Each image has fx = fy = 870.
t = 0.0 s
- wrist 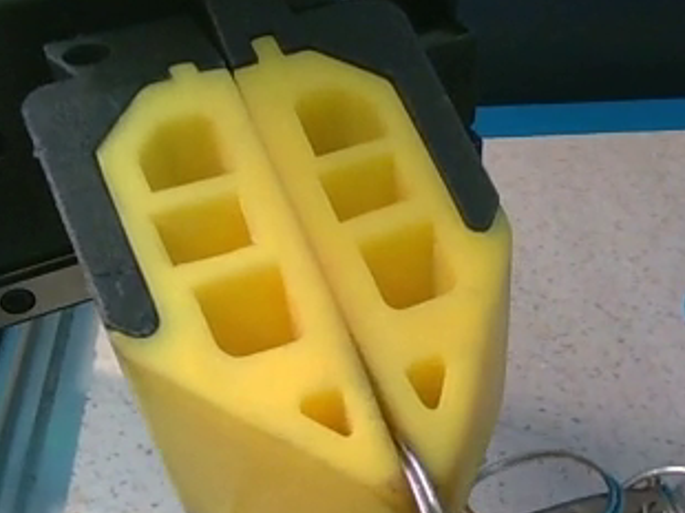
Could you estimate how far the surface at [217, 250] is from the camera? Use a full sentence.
Relative to the camera, the surface at [217, 250] sits at a depth of 11.1 cm.
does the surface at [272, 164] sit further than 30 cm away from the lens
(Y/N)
N
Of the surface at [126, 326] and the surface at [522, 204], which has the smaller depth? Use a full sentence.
Between the surface at [522, 204] and the surface at [126, 326], the nearer to the camera turns out to be the surface at [126, 326].
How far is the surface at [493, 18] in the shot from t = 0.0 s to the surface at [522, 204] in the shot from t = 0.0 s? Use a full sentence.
The distance from the surface at [493, 18] in the shot from t = 0.0 s to the surface at [522, 204] in the shot from t = 0.0 s is 18.6 cm.
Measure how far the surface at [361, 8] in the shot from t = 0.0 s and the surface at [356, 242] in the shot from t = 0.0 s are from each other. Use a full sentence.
The surface at [356, 242] in the shot from t = 0.0 s lies at a distance from the surface at [361, 8] in the shot from t = 0.0 s of about 3.9 cm.
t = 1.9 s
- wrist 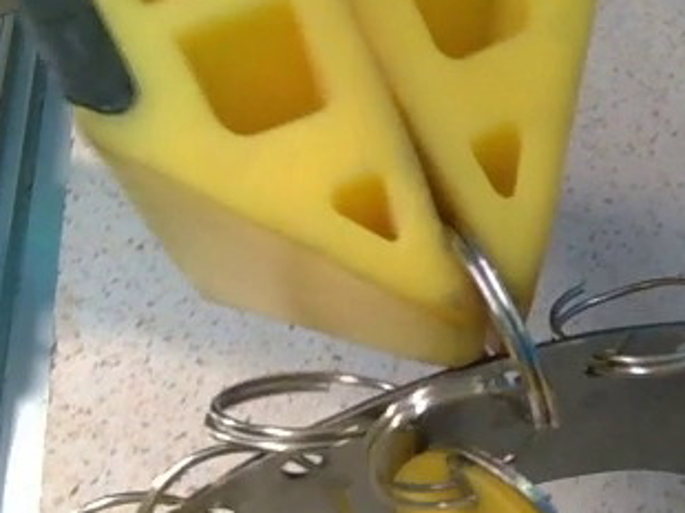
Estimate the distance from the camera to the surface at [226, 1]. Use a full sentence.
Along the camera's viewing axis, the surface at [226, 1] is 7.7 cm out.
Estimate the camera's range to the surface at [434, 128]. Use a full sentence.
The depth at the surface at [434, 128] is 7.8 cm.
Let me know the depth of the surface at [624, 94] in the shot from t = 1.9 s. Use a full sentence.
The distance from the camera to the surface at [624, 94] in the shot from t = 1.9 s is 46.3 cm.
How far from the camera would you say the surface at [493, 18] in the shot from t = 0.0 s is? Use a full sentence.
The surface at [493, 18] in the shot from t = 0.0 s has a depth from the camera of 71.8 cm.
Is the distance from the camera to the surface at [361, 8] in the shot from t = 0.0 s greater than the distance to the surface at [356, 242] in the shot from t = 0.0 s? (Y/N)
Y
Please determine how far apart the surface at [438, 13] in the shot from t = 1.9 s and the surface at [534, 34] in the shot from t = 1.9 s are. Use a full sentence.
Taking depth into account, the surface at [438, 13] in the shot from t = 1.9 s and the surface at [534, 34] in the shot from t = 1.9 s are 1.0 cm apart.
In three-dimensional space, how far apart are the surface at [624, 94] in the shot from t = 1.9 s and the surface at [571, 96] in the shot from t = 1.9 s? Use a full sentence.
Measured point to point, the surface at [624, 94] in the shot from t = 1.9 s and the surface at [571, 96] in the shot from t = 1.9 s are 41.1 cm apart.
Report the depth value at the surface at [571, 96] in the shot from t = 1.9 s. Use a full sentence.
The surface at [571, 96] in the shot from t = 1.9 s has a depth from the camera of 7.9 cm.
